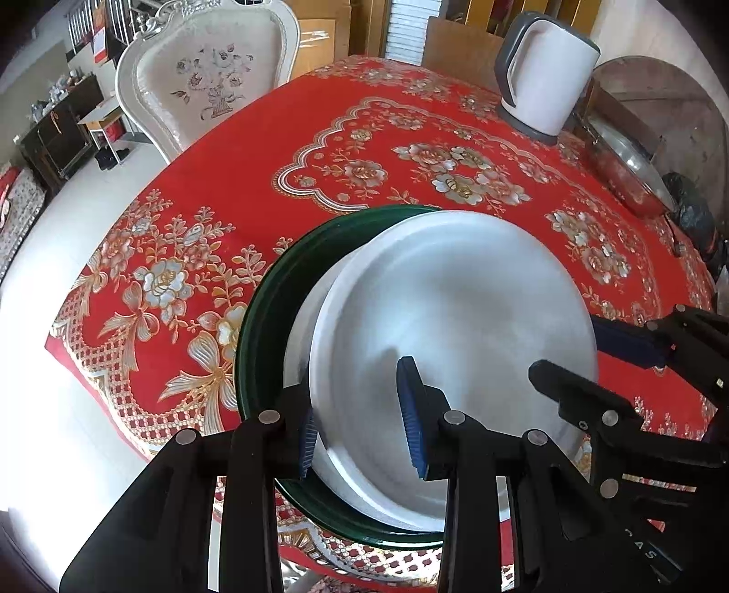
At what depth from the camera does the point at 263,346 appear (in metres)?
0.11

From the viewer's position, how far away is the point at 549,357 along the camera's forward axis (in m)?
0.12

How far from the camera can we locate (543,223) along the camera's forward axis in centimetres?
27.2

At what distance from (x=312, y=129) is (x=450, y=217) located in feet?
0.96

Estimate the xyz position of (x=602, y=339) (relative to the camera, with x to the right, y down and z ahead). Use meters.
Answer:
(0.121, 0.020, 0.101)

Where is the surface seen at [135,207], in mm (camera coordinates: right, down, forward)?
(-268, -109, 241)

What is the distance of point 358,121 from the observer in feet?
1.08

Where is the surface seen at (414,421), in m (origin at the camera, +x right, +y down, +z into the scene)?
(0.017, 0.039, 0.082)

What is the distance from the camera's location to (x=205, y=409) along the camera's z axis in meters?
0.16

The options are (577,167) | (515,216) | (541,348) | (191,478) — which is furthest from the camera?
(577,167)

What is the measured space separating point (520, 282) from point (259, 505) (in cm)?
13.7

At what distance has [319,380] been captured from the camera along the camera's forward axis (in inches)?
3.48

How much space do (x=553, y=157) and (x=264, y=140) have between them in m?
0.46

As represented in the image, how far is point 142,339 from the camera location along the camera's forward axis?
0.589ft

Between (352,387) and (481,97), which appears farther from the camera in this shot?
(481,97)

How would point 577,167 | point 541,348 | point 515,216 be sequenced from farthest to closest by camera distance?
point 577,167, point 515,216, point 541,348

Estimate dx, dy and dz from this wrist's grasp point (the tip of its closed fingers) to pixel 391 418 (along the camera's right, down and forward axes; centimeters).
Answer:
(1.4, 2.0, -1.0)

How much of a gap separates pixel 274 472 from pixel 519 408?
4.89 inches

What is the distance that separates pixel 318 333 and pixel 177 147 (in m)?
0.76

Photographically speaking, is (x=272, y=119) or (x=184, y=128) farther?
(x=184, y=128)

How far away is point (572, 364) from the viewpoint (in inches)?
4.20

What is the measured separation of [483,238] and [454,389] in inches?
2.99

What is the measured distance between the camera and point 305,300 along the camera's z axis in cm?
12.3

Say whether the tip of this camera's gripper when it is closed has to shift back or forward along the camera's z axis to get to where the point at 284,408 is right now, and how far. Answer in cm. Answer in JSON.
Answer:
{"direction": "back", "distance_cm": 4.6}

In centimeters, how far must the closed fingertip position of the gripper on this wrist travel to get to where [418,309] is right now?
4.0

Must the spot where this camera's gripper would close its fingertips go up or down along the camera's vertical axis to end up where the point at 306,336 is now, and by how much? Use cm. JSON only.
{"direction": "up", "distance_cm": 1.9}

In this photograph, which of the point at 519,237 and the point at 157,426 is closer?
the point at 519,237
